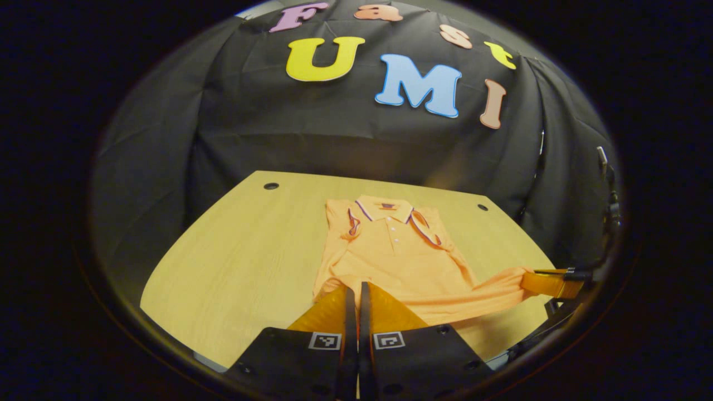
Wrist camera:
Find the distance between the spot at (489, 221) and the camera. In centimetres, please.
It's roughly 55.9cm from the lens.
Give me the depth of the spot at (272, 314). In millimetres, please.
Its depth is about 215mm.
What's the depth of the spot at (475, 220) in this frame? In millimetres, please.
Roughly 558mm.
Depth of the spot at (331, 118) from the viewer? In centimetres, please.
67.5cm, roughly.
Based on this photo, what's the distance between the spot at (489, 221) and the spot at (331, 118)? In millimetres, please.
approx 811mm
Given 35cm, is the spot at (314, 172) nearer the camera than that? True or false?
false
